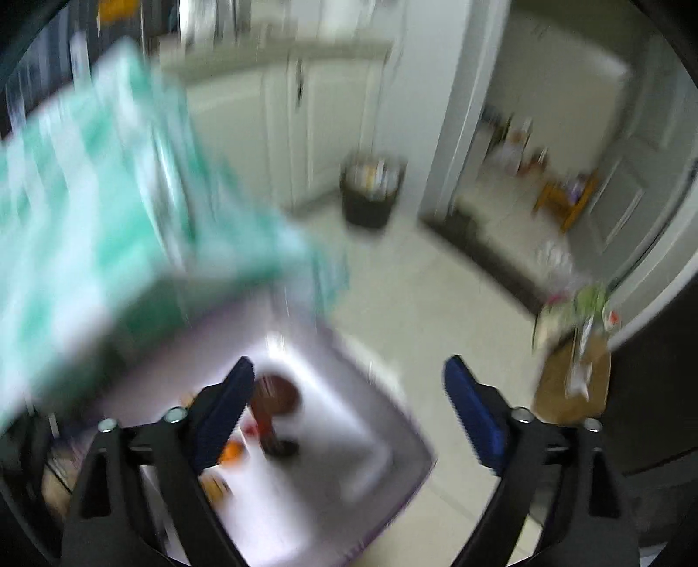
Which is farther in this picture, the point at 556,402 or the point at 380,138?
the point at 380,138

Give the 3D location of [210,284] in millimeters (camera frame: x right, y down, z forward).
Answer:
(-111, -3, 190)

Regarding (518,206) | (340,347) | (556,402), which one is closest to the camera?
(340,347)

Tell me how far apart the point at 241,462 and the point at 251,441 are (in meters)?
0.031

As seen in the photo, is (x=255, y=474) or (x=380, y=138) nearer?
(x=255, y=474)

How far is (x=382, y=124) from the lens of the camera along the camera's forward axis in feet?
3.112

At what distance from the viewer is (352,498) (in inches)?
9.18

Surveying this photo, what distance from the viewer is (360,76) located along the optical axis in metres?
0.743

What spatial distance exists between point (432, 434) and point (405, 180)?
3.132 ft

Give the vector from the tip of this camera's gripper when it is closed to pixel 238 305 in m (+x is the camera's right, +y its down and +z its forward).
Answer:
(-0.111, -0.019, 0.116)

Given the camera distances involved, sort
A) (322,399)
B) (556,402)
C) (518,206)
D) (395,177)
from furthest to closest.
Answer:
(518,206) > (395,177) > (556,402) > (322,399)

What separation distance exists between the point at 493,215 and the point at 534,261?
36.3 cm

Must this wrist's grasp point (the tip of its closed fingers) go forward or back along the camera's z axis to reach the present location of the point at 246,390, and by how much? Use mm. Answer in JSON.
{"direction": "back", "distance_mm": 29}

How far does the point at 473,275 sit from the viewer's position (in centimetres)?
101.5

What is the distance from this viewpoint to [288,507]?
21.9 centimetres

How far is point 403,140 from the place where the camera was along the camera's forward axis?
0.943 meters

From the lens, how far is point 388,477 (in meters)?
0.244

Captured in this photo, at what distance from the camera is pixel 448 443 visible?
0.617 metres

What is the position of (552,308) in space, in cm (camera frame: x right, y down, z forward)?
(80.8, 8.1, 85.4)

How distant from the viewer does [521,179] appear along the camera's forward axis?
5.724 feet

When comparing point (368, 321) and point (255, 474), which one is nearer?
point (255, 474)

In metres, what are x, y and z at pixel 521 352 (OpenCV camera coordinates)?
(0.631, 0.237, 0.827)

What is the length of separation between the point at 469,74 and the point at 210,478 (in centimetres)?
122.4

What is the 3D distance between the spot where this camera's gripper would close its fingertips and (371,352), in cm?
66.9

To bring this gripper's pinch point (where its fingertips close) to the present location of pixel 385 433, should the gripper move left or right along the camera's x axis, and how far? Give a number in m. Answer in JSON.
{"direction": "right", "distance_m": 0.035}

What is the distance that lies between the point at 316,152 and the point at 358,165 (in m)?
0.189

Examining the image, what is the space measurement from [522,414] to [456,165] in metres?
1.154
